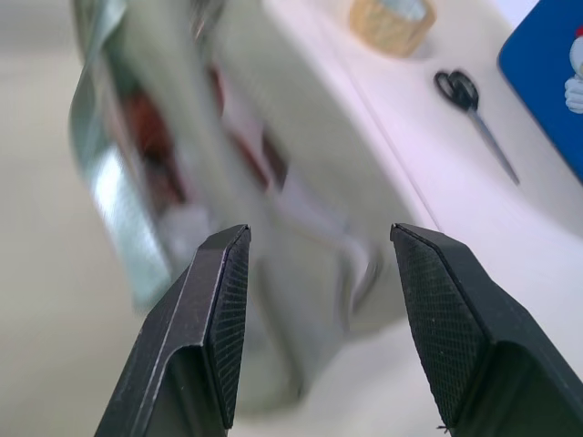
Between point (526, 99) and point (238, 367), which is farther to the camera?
point (526, 99)

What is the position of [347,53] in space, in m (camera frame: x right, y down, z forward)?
(0.074, -0.195, 0.425)

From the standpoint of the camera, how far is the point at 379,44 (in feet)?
1.43

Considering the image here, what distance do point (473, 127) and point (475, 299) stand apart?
1.418 ft

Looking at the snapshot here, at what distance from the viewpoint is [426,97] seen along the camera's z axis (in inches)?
16.90

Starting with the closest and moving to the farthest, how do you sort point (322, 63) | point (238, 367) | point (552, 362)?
point (552, 362) < point (238, 367) < point (322, 63)

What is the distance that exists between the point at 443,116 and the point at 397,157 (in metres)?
0.11

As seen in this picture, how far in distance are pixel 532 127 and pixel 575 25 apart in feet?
0.39

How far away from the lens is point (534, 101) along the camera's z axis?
47.0 cm

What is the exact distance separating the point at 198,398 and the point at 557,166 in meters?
0.53

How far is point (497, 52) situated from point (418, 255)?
586 mm

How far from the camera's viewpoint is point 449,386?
0.07m

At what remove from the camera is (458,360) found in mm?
64

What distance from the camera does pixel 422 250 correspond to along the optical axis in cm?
8.1

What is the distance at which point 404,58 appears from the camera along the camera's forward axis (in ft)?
1.49

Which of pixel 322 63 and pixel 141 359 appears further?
pixel 322 63

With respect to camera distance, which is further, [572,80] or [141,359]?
[572,80]

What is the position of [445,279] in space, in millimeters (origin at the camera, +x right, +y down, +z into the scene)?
(31, 12, 69)

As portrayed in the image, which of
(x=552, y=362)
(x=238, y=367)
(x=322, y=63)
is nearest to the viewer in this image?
(x=552, y=362)

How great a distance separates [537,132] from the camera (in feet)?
1.52

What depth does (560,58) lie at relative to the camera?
433 mm

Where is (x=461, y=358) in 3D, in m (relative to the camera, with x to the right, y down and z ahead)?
(0.031, 0.025, 0.063)
